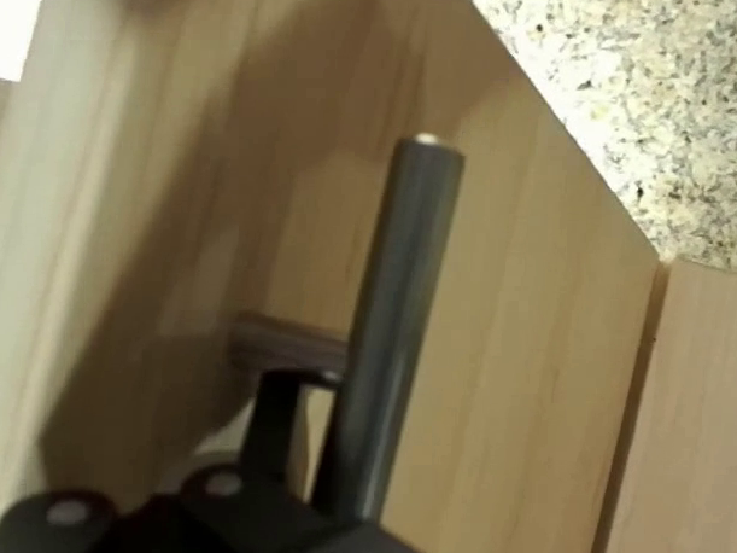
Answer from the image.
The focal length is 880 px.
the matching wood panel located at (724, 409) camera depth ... 46.1cm
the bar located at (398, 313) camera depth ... 13.6cm
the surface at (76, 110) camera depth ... 11.6cm
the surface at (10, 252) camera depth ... 11.5cm
